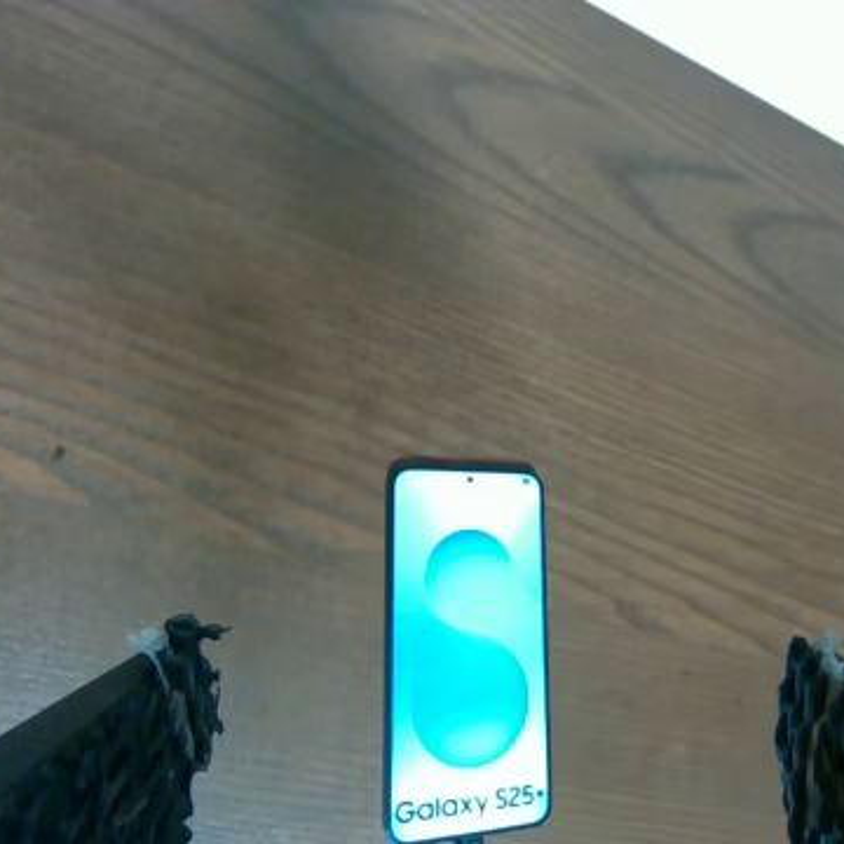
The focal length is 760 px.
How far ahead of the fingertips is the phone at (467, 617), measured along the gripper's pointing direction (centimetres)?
19.4

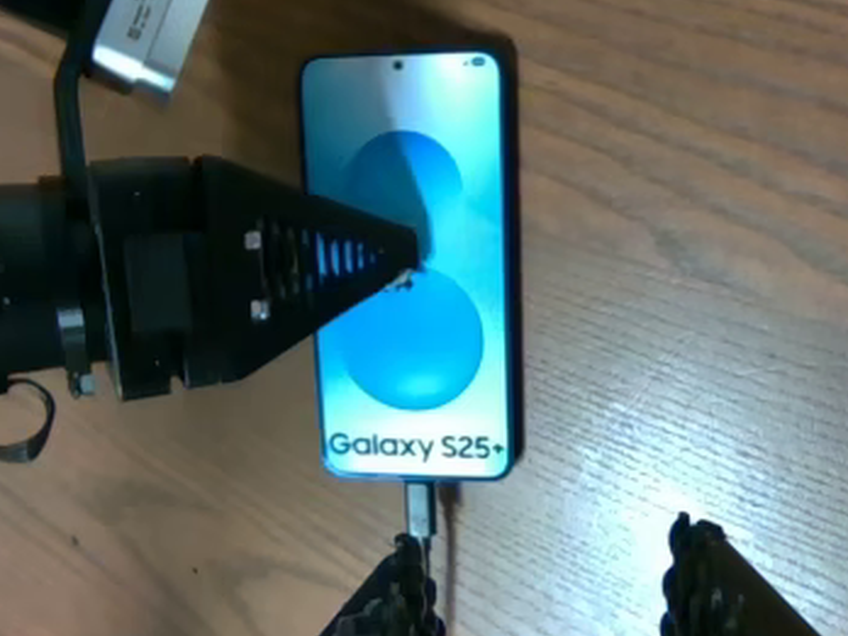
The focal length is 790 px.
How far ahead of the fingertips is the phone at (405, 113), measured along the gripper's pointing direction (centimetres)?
20.8

